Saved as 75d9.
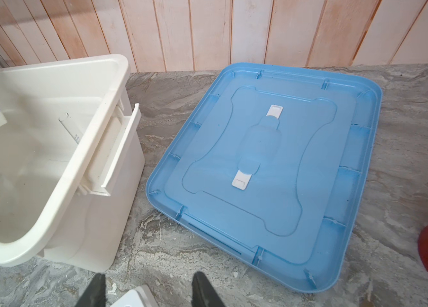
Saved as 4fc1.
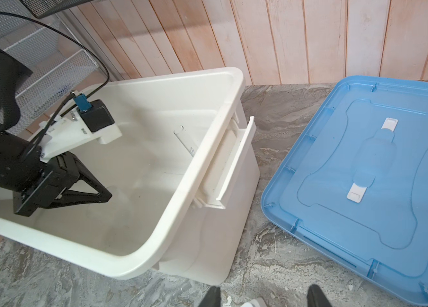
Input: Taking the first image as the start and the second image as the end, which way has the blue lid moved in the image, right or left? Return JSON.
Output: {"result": "right"}
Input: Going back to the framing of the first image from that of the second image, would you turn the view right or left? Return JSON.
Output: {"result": "right"}
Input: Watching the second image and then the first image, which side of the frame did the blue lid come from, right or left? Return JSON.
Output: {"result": "right"}
